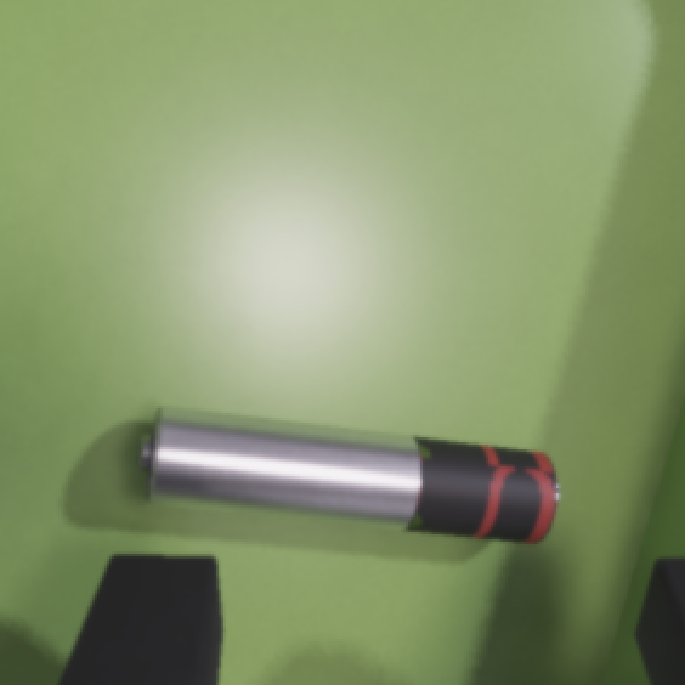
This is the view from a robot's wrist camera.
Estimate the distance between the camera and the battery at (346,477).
10.3 cm.
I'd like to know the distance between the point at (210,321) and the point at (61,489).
2.5 cm.
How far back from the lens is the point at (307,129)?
11.3 cm.
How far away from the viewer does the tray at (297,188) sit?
11.3 cm.
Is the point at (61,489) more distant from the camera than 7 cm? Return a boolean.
True
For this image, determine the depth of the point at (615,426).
12.2 cm.
